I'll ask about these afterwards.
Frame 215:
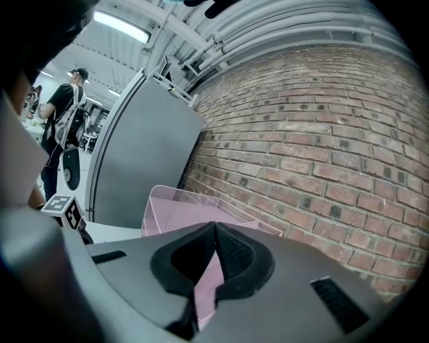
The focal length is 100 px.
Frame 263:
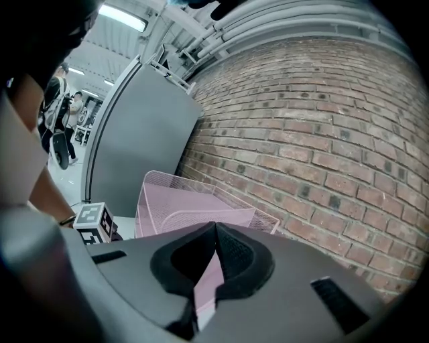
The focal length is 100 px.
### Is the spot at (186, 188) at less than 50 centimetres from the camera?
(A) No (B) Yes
B

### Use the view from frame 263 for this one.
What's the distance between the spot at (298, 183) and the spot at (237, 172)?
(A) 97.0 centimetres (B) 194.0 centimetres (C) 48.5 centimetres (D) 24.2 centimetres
D

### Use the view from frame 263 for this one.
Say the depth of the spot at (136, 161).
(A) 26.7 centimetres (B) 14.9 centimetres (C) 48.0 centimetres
C

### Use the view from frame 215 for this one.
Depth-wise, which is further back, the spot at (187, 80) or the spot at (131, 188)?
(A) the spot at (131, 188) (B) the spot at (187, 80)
B

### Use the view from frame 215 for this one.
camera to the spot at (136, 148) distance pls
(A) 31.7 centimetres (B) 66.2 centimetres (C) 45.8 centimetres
C

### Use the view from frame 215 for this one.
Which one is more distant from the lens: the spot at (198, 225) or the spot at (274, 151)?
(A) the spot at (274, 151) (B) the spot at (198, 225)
A

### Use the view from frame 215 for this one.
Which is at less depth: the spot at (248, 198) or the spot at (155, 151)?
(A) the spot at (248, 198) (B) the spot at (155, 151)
A

